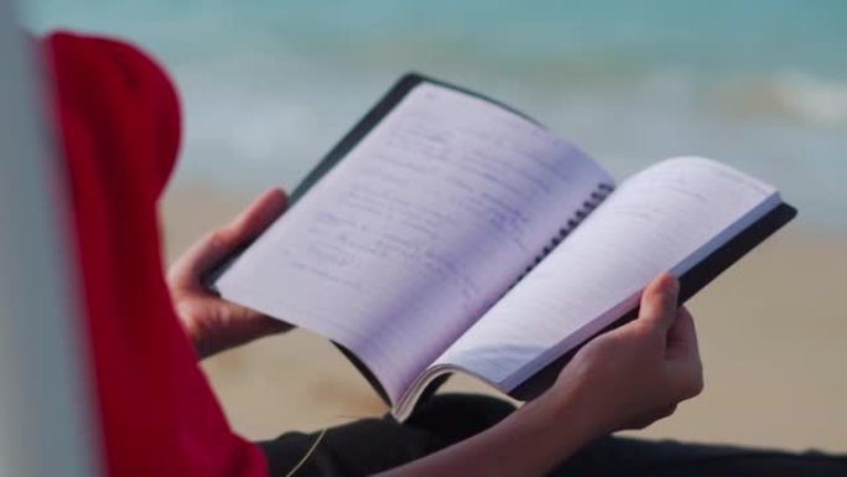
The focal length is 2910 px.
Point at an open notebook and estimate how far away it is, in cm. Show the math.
Location: (487, 243)
Endpoints: (214, 283), (794, 213)
Apparent size = sqrt((794 - 214)^2 + (283 - 213)^2) = 584 px
True size ≈ 32.0 cm
Depth = focal length * true size / apparent size = 2910 * 32.0 / 584 = 159.5 cm
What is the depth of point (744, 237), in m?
1.532
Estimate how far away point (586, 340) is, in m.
1.505
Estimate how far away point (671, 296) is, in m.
1.488
